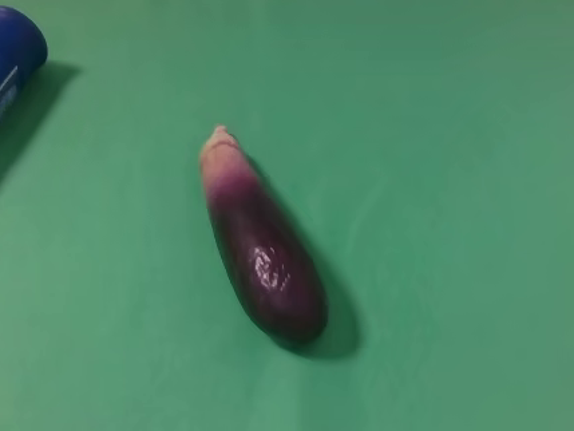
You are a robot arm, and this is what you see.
Between the point at <375, 275> and the point at <539, 62>, the one that lies farther from the camera is the point at <539, 62>.
Depth-wise, of the eggplant at <264, 246> and the point at <365, 154>, the nearer is the eggplant at <264, 246>.
Seen from the camera, the point at <352, 89> lies at a depth of 54 cm.
The distance between the camera and the point at <66, 64> comes out to 57 cm.
The point at <373, 301> has a depth from the camera of 42 cm.
Relative to the camera, the point at <64, 430> sits at a depth of 38 cm.
The distance from the eggplant at <264, 246> to the point at <66, 64> is 25 cm.
